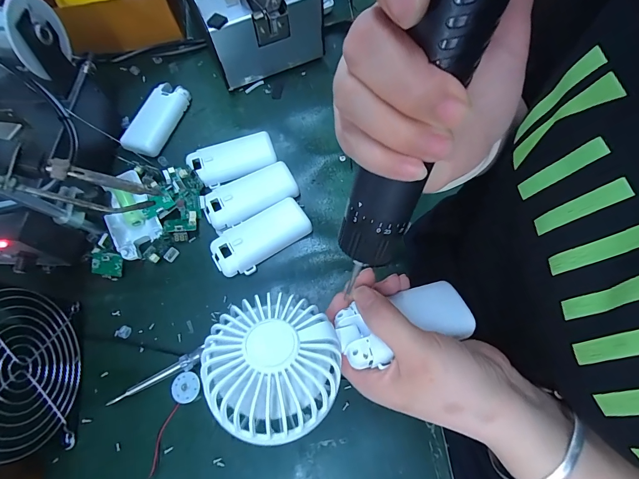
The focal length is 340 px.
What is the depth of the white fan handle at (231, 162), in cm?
36.1
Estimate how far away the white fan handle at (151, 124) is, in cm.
38.1
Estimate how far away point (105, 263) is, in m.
0.318
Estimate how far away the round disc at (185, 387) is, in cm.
27.9
